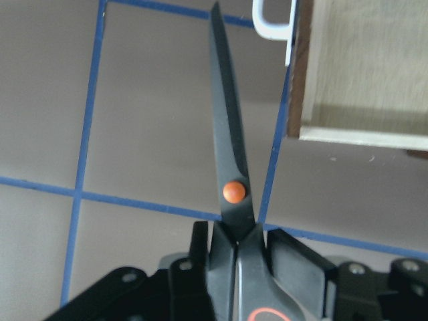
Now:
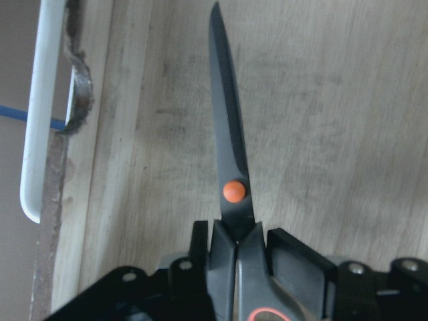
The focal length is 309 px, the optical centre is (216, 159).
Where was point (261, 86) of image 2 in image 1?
out of view
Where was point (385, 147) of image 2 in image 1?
out of view
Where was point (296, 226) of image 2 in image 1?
out of view
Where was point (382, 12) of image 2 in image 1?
out of view
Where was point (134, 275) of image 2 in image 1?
on the gripper
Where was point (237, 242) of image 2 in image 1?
moved
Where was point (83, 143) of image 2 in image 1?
out of view
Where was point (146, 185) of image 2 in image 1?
[332, 21]
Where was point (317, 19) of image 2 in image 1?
out of view
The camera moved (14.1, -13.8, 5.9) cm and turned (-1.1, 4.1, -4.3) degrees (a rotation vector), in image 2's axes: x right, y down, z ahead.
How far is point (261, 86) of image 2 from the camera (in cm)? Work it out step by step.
In image 1: out of view, so can't triangulate
Estimated depth ~ 20.7 cm
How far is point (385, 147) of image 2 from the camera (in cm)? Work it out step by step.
In image 1: out of view, so can't triangulate
Estimated depth ~ 20.3 cm
